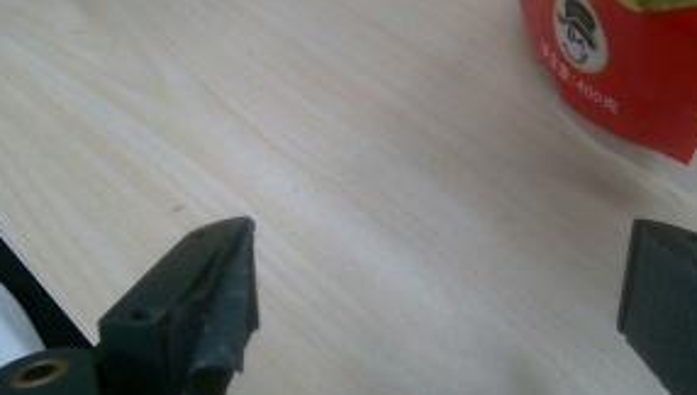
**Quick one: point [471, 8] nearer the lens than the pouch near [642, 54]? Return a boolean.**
false

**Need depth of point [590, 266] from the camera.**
I'd estimate 13.7 cm.

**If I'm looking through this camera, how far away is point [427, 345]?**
It's roughly 13.0 cm from the lens.

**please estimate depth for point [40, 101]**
Somewhere near 18.3 cm.

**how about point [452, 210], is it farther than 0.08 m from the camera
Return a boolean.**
true

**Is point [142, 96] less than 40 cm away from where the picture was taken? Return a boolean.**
true

